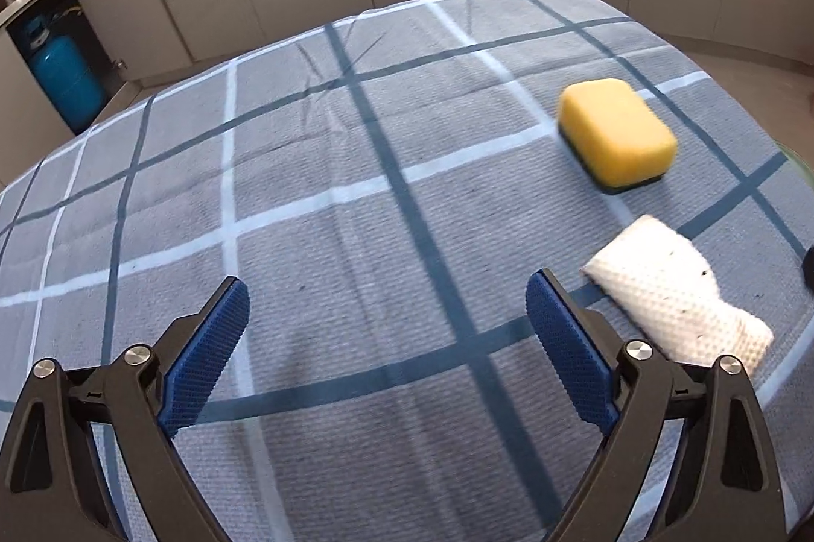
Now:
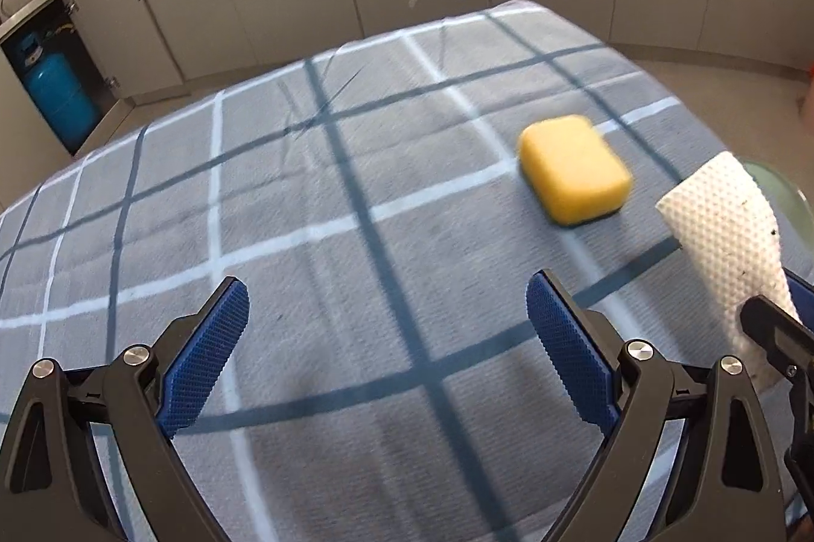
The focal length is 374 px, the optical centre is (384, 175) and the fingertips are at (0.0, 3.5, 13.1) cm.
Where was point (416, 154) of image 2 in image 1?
[449, 115]
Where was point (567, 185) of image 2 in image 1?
[613, 146]
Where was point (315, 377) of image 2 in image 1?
[343, 355]
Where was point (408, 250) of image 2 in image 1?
[445, 213]
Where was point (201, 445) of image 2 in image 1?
[209, 435]
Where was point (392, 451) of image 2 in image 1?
[433, 440]
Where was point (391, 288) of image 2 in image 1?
[428, 255]
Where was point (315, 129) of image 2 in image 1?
[339, 90]
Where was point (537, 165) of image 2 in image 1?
[580, 126]
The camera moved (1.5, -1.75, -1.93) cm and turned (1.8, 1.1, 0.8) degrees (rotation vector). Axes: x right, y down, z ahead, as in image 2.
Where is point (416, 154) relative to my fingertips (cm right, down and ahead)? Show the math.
In image 1: (449, 115)
Lens distortion: small
Corrected for the turn = (449, 115) rotated by (-1.8, -1.1, -0.8) degrees = (441, 126)
Shift in y = 126 - 154 = -28 px
Pixels from centre = 126 - 175 = -49 px
Depth = (focal length * move down - pixels from centre * move ahead) / shift = (374 * (-1.75) - (-49) * (-1.93)) / (-28) = (-654.5 - 94.57) / (-28) = -749.07 / (-28) = 26.8 cm
Right of the camera = (x - centre x) * depth / focal length = (416 - 384) * 26.8 / 374 = 2.3 cm
Down from the camera = (y - centre y) * depth / focal length = (154 - 175) * 26.8 / 374 = -1.5 cm
From the fingertips = (right, down, depth) - fingertips = (2.3, -1.5, 26.8) - (0.0, 3.5, 13.1) = (2.3, -5.0, 13.7) cm
Between the fingers? no
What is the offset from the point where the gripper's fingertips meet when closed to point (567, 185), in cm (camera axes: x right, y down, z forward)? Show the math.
In image 1: (613, 146)
Lens distortion: too large to triangulate
Depth by eye ≈ 18.7 cm
Right of the camera ≈ 10.1 cm
Down from the camera ≈ 0.5 cm
From the fingertips = (right, down, depth) - fingertips = (10.1, 0.5, 18.7) - (0.0, 3.5, 13.1) = (10.1, -3.0, 5.6) cm
Between the fingers? no
